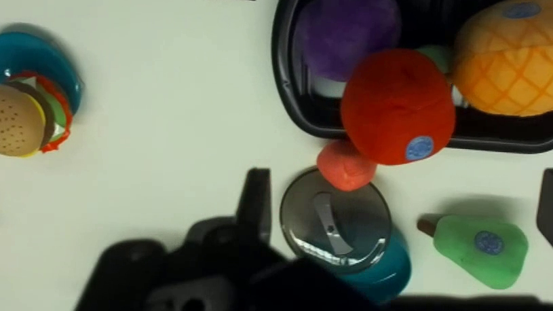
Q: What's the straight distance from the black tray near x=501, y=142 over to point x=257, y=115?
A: 21.7cm
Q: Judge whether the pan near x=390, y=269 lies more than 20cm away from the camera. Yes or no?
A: yes
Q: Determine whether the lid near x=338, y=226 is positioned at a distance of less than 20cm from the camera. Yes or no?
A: no
